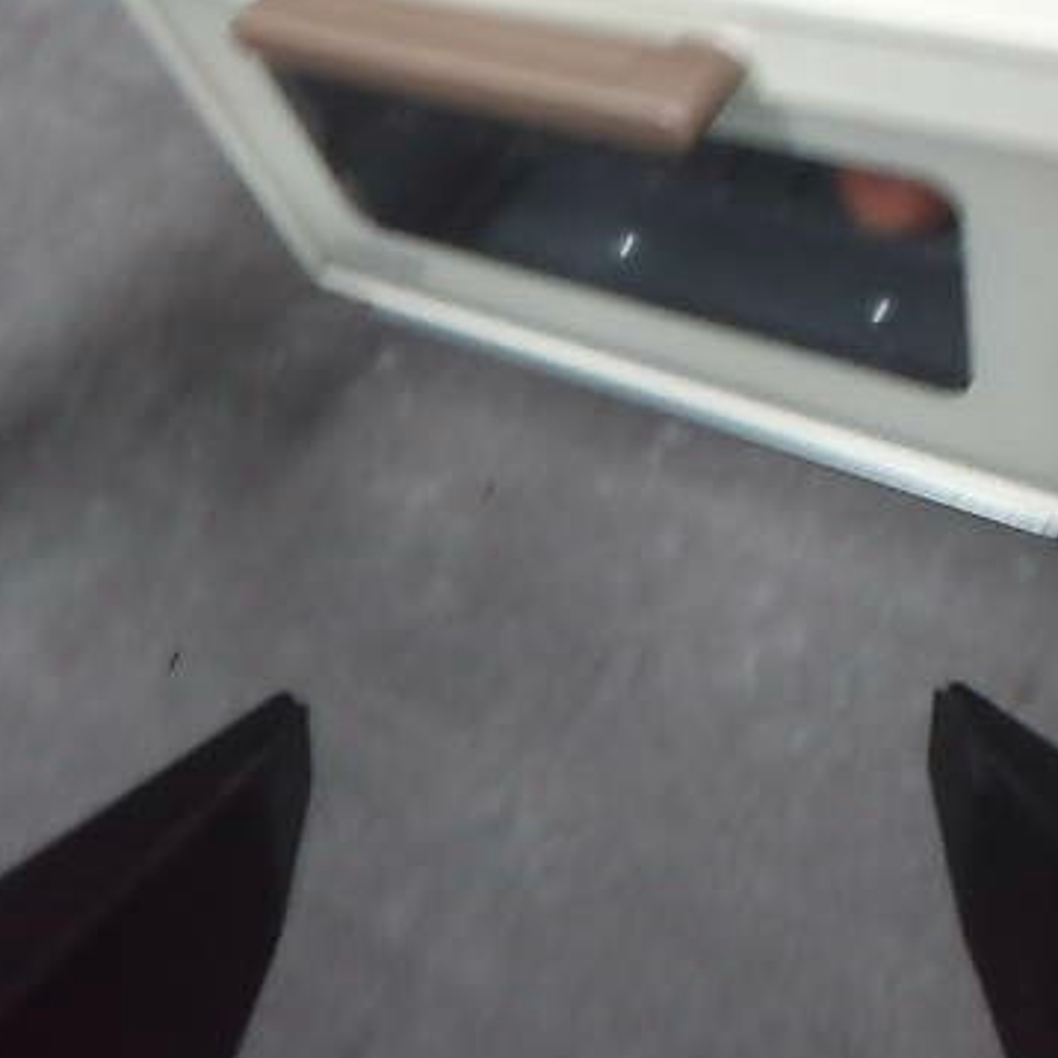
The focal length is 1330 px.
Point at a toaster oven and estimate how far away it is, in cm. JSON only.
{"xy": [991, 113], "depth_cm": 27.1}
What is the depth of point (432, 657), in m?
0.439
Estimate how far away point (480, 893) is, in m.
0.390
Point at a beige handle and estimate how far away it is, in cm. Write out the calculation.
Position in the image: (539, 75)
Edges: (476, 112), (493, 16)
Size in the image = sqrt((493 - 476)**2 + (112 - 16)**2) = 97 px
Real size ~ 2.3 cm
Depth = focal length * real size / size in the image = 1330 * 2.3 / 97 = 31.5 cm
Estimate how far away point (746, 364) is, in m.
0.417
